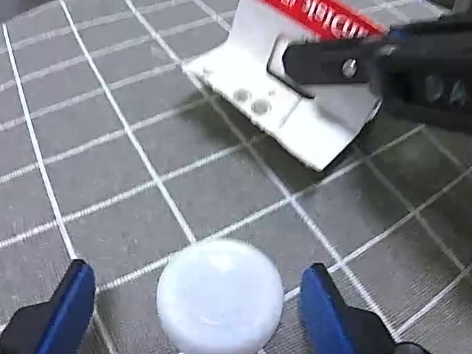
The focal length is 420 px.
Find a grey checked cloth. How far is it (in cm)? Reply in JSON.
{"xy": [66, 135], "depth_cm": 18.1}
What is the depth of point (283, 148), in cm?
17.4
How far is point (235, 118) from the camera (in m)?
0.186
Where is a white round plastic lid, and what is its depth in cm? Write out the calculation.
Location: (218, 293)
Edges: (157, 300), (282, 300)
Apparent size = 282 - 157 = 125 px
Actual size ≈ 3.9 cm
Distance = focal length · actual size / apparent size = 420 · 3.9 / 125 = 13.1 cm
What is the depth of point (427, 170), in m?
0.164
